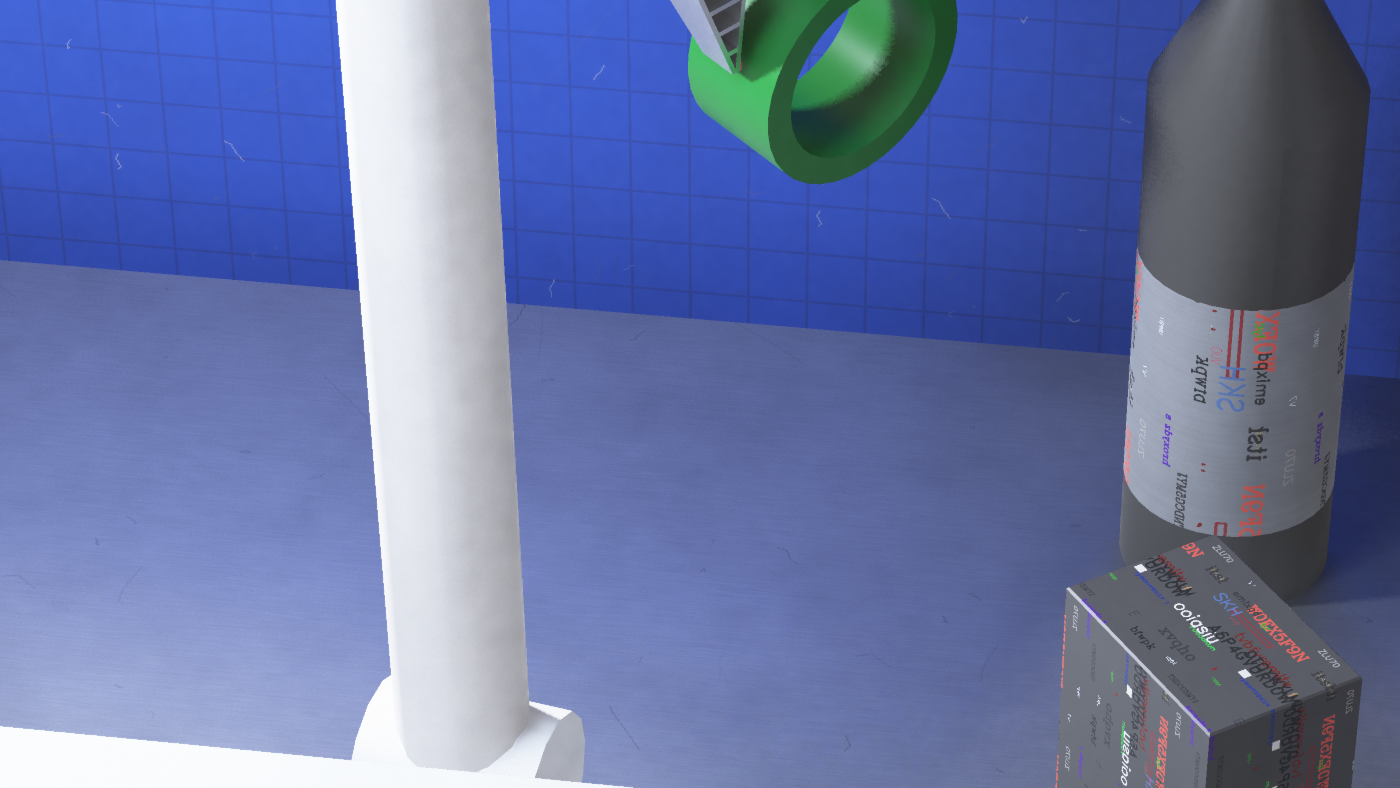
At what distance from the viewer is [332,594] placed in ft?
6.630

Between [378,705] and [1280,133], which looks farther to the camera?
[1280,133]

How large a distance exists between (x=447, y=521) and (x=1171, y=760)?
0.314 m

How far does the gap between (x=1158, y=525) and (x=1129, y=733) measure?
10.90 inches

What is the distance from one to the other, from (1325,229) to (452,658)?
48.7 cm

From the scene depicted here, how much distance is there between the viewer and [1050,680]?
6.477 ft

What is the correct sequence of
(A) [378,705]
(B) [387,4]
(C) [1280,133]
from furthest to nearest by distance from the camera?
(C) [1280,133] > (A) [378,705] > (B) [387,4]

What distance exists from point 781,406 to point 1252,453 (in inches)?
9.89

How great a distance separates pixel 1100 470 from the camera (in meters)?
2.086

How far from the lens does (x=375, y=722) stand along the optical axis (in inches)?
63.91

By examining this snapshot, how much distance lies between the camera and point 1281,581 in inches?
78.95

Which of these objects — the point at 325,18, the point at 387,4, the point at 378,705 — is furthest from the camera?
the point at 325,18

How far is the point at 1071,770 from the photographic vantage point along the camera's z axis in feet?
5.855

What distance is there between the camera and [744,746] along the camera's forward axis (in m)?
1.942

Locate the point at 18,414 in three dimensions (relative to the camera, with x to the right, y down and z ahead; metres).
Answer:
(-0.300, 0.009, 2.122)

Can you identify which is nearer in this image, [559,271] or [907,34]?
[907,34]

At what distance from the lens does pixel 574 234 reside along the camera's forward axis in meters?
2.223

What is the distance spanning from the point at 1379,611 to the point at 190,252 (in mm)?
602

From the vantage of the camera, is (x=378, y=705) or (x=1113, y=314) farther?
(x=1113, y=314)

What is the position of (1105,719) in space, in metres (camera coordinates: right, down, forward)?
(0.147, 0.118, 1.746)

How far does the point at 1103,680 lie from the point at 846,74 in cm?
32.0

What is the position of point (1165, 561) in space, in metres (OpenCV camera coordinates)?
(0.169, 0.061, 1.754)

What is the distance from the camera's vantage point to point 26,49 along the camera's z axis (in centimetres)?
220.7
